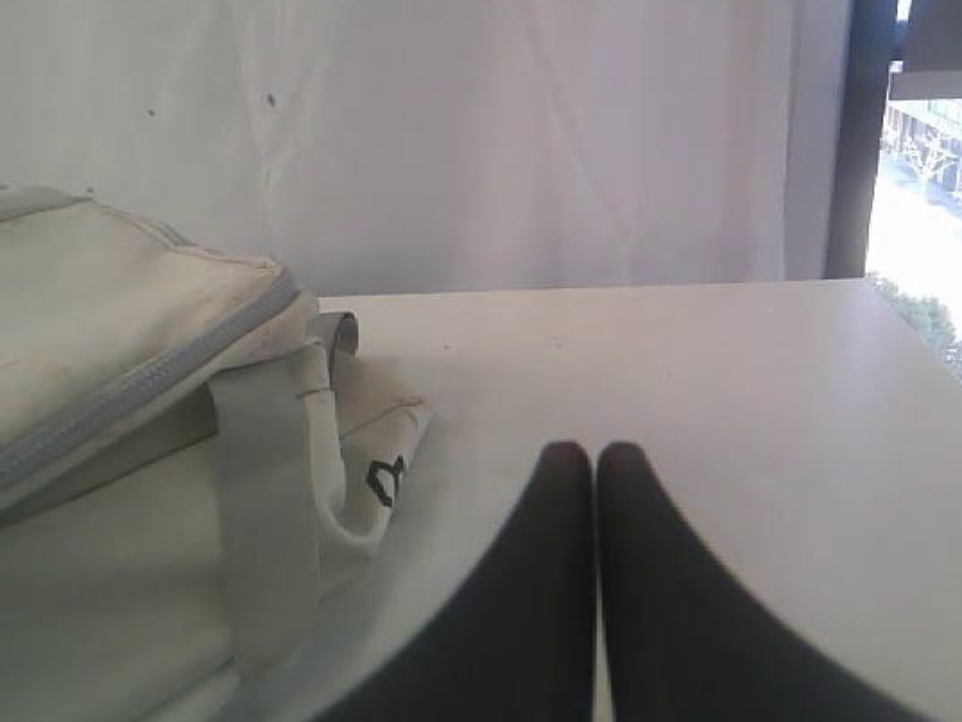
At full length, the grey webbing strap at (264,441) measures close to 13 cm.
